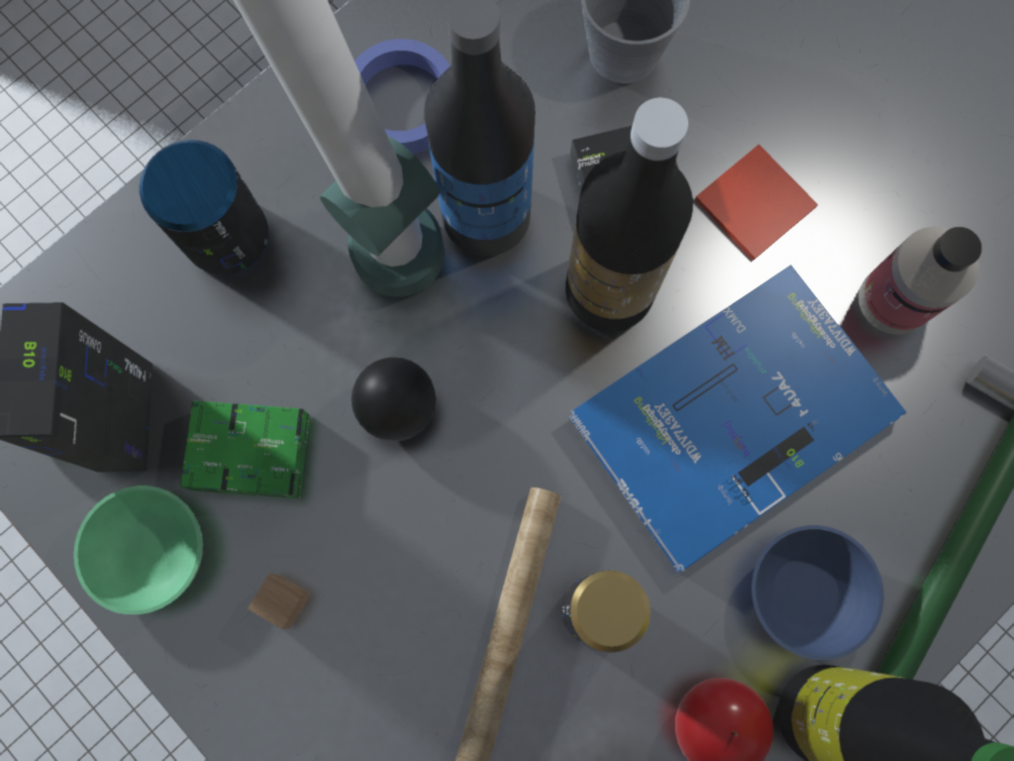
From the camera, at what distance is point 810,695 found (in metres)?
0.719

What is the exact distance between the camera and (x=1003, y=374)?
815 mm

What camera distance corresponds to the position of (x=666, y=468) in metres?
0.801

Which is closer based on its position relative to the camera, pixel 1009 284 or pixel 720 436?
pixel 720 436

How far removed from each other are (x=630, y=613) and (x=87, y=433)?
0.394 meters

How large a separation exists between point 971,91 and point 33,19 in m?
1.533

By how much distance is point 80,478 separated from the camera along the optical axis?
827mm

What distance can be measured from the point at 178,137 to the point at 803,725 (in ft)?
4.589

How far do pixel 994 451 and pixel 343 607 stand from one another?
0.535 m

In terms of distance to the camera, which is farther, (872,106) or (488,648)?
(872,106)

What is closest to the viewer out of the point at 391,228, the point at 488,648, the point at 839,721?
the point at 839,721

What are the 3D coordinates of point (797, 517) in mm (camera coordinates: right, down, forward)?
(233, 110, 817)

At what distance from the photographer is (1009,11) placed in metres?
0.915

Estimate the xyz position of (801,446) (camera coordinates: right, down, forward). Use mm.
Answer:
(233, 52, 804)

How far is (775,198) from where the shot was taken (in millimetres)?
868

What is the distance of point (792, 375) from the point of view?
816 mm

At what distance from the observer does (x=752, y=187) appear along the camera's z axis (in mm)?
871

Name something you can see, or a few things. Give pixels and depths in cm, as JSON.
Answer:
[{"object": "cup", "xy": [630, 26], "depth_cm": 90.9}, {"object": "can", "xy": [606, 611], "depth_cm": 67.1}]
